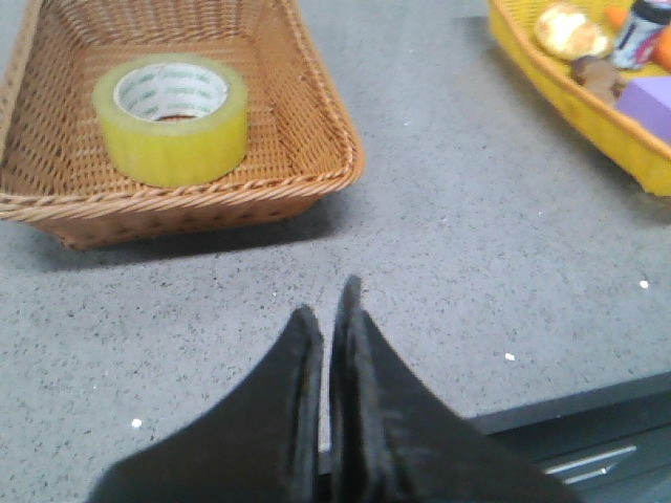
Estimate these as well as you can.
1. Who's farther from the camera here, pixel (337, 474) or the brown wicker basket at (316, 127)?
The brown wicker basket at (316, 127).
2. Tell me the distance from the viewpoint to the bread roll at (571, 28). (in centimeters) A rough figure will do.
58 centimeters.
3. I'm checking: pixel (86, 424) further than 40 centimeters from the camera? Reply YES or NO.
NO.
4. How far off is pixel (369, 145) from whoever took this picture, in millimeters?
479 millimeters.
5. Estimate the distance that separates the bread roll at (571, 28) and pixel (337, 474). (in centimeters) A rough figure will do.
62 centimeters.
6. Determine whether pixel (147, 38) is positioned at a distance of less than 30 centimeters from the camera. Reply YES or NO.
NO.
